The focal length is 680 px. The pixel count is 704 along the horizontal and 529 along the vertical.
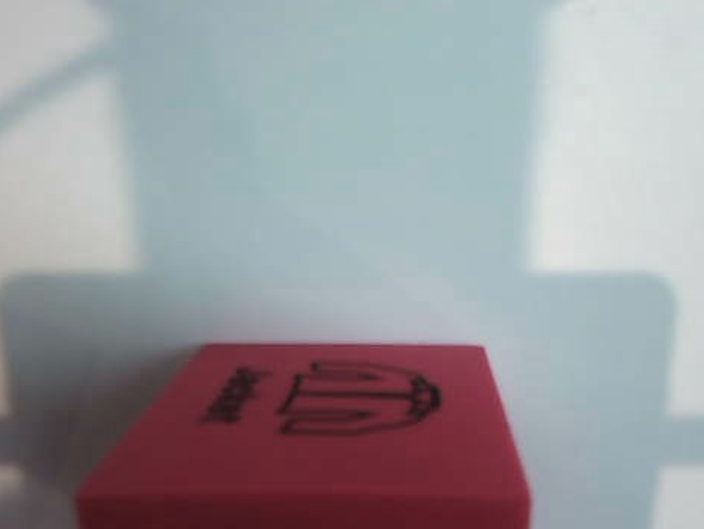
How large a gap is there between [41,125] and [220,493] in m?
0.075

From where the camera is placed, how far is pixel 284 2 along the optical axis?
0.111 m

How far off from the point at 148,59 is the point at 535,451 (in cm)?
9.6

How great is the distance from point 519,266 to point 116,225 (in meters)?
0.070

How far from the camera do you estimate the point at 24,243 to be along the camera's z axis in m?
0.122

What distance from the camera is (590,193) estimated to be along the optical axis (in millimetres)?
115

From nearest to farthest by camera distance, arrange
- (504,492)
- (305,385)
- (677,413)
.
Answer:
(504,492) < (305,385) < (677,413)

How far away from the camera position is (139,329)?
0.408ft

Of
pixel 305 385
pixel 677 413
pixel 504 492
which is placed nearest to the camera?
pixel 504 492

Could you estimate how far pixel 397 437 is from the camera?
84mm

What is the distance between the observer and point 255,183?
4.62 inches

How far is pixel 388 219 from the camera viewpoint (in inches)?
4.63

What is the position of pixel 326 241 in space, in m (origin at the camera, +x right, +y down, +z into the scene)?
(-0.004, -0.004, 0.119)

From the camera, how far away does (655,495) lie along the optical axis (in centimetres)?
12.6

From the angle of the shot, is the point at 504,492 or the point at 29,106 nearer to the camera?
the point at 504,492

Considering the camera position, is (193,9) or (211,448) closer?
(211,448)

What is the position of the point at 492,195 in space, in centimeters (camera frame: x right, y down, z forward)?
(2.4, -1.2, 11.6)

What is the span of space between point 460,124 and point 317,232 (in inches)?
1.19

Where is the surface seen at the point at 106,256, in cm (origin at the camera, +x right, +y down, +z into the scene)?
(-4.2, -0.1, 12.2)

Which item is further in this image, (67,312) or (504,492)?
(67,312)

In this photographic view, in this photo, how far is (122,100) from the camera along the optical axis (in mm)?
115

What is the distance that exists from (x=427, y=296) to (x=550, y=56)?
0.145ft
